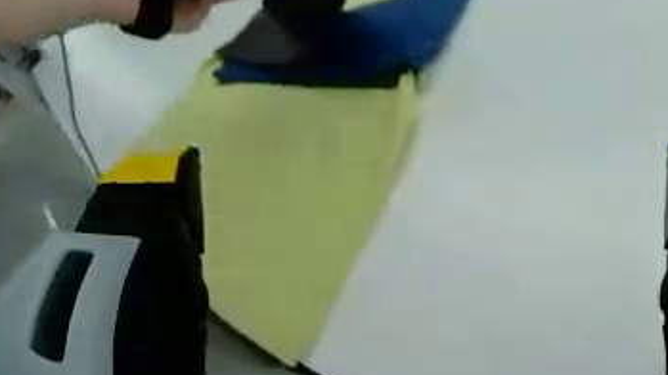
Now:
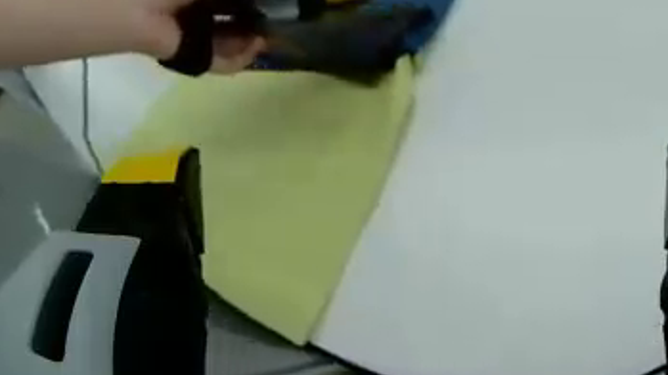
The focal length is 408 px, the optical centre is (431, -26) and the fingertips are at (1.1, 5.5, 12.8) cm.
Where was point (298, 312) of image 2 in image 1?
[293, 331]
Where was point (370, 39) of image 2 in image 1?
[374, 52]
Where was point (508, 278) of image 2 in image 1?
[509, 304]
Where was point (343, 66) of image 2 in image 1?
[347, 81]
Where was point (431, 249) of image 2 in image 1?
[431, 272]
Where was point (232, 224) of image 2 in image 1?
[231, 236]
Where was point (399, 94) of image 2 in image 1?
[403, 112]
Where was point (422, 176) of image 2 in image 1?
[424, 198]
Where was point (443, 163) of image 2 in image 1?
[446, 185]
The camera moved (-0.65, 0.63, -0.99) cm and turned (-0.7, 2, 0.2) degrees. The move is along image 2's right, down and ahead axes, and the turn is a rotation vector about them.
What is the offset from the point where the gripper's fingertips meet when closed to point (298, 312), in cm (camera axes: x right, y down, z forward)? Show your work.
Match in image 1: (293, 331)
Lens distortion: too large to triangulate
Estimated depth ≈ 17.3 cm
Right of the camera ≈ -8.1 cm
Down from the camera ≈ 20.6 cm
From the fingertips = (right, down, depth) − fingertips = (-8.1, 20.6, 17.3) − (1.1, 5.5, 12.8) = (-9.2, 15.1, 4.5) cm
Would the fingertips close on that exact spot? no
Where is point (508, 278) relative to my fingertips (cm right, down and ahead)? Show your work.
Match in image 1: (509, 304)
Lens distortion: too large to triangulate
Estimated depth ≈ 16.6 cm
Right of the camera ≈ 4.0 cm
Down from the camera ≈ 15.8 cm
From the fingertips = (right, down, depth) − fingertips = (4.0, 15.8, 16.6) − (1.1, 5.5, 12.8) = (2.9, 10.3, 3.8) cm
Would the fingertips close on that exact spot? no
